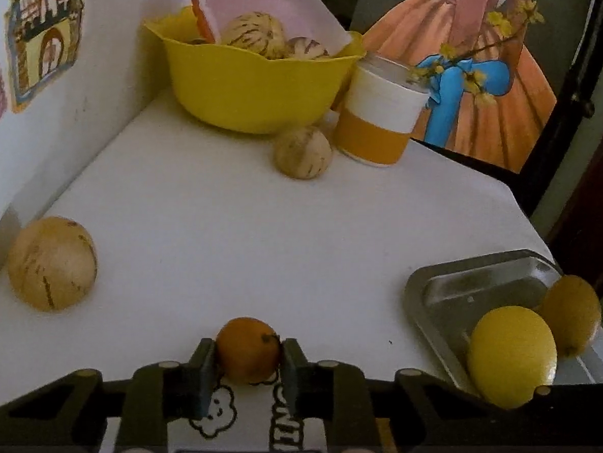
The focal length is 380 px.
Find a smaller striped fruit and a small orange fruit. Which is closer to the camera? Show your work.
Smaller striped fruit: pixel (303, 154), depth ≈ 29.2 cm
Small orange fruit: pixel (248, 350), depth ≈ 14.3 cm
Depths: 14.3 < 29.2
Closer to the camera: small orange fruit
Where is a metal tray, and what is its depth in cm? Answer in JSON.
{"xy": [484, 281], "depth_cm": 24.9}
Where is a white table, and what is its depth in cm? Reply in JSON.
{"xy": [245, 230], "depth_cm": 24.7}
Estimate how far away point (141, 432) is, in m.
0.068
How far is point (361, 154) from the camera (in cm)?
35.8
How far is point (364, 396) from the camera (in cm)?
8.4
